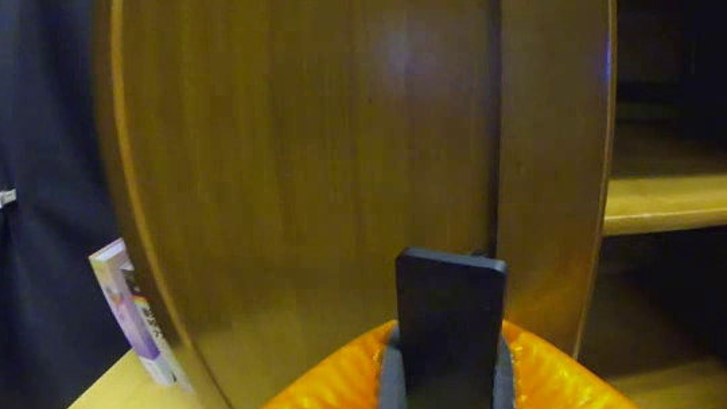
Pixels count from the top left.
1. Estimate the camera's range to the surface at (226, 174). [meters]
I'd say 0.155 meters.
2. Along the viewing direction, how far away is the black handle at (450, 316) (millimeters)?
102 millimeters, roughly.
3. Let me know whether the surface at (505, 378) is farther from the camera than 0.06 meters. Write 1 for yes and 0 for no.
1
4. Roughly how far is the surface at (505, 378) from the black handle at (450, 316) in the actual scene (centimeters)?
Roughly 2.3 centimeters in a straight line.
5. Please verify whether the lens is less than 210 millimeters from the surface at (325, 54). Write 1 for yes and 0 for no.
1
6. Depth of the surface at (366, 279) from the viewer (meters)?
The depth is 0.146 meters.
